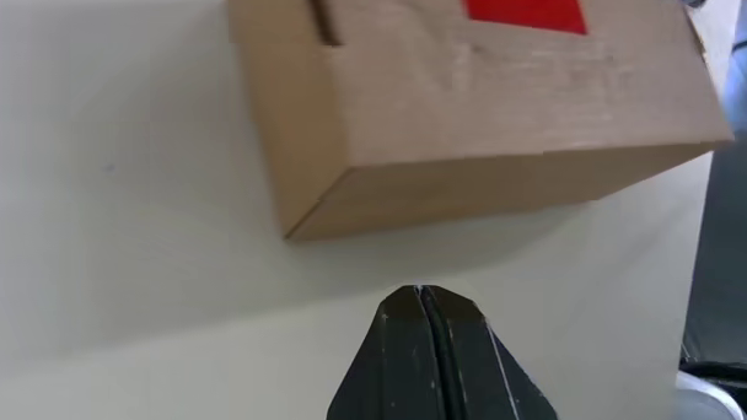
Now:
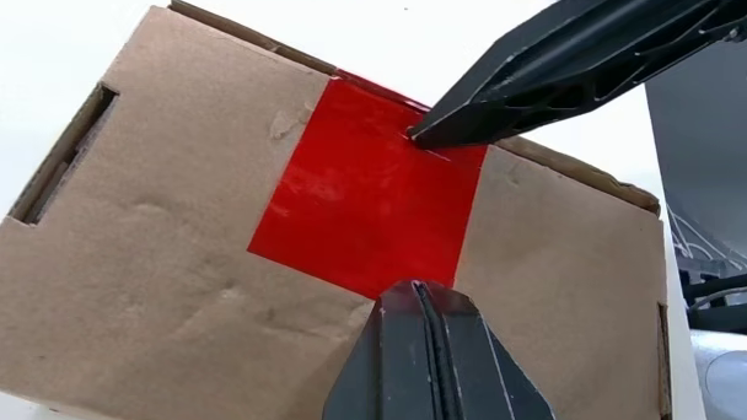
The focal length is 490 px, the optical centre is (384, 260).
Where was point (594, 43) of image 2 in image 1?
out of view
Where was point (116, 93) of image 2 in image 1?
out of view
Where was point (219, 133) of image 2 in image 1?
out of view
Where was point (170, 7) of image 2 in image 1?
out of view
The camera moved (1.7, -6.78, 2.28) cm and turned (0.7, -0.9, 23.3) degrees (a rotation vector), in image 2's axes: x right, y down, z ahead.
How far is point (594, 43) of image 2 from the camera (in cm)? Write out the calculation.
Match in image 1: out of view, so can't triangulate
Depth by eye ≈ 9.9 cm
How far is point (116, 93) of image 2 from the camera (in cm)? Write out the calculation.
Match in image 1: out of view, so can't triangulate
Depth by eye ≈ 10.8 cm
